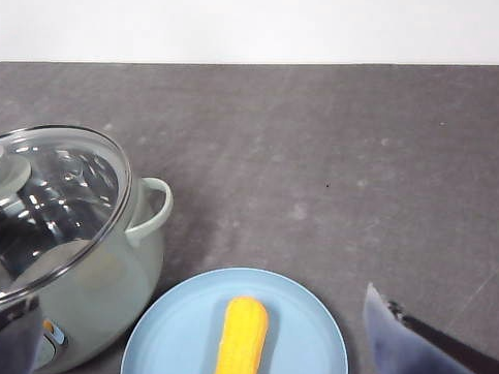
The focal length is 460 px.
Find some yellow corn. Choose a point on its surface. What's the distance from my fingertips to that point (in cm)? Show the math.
Where the fingertips would meet: at (207, 308), depth ≈ 13.4 cm
Yellow corn: at (246, 318), depth ≈ 41.8 cm
Forward = object depth − fingertip depth = 41.8 − 13.4 = 28.4 cm
Right of the fingertips ≈ 3.5 cm
Down from the fingertips ≈ 6.4 cm
Distance = √(forward² + right² + down²) = √(28.4² + 3.5² + 6.4²) = 29.3 cm
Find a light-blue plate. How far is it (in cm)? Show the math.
Pixel: (168, 365)
Opposite edges: (122, 366), (347, 368)
Apparent span = √((347 − 122)² + (368 − 366)²) = 225 px
True span ≈ 19.8 cm
Distance from the camera = focal length × true span ÷ apparent span = 460 × 19.8 ÷ 225 = 40.5 cm
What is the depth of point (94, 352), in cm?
43.5
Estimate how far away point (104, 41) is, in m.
0.888
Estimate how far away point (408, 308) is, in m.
0.441
